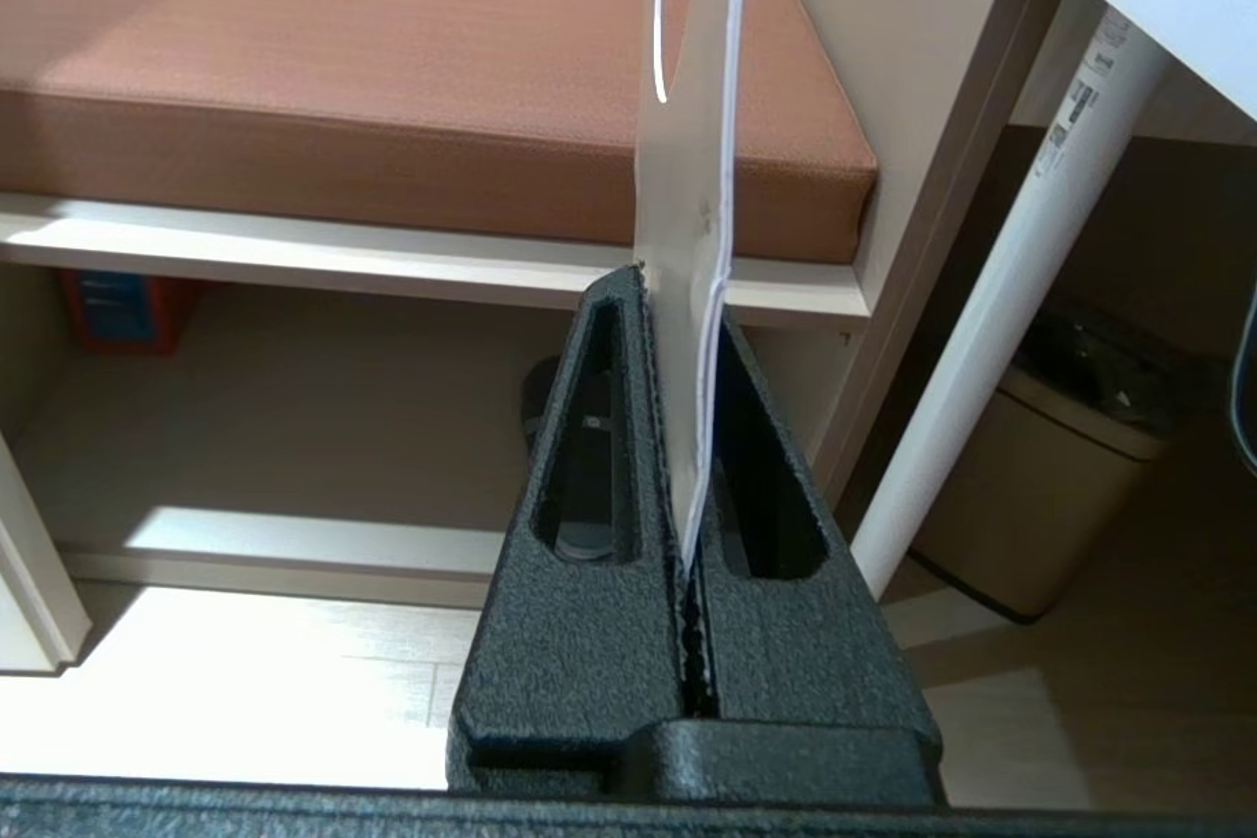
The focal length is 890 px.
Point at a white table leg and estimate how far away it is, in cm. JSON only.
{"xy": [1118, 70], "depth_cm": 43.7}
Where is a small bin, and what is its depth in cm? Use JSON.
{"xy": [1076, 423], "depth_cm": 79.8}
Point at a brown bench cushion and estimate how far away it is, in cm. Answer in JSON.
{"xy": [258, 59], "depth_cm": 64.5}
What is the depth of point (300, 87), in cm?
62.1
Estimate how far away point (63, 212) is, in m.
0.644
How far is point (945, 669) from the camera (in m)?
0.905
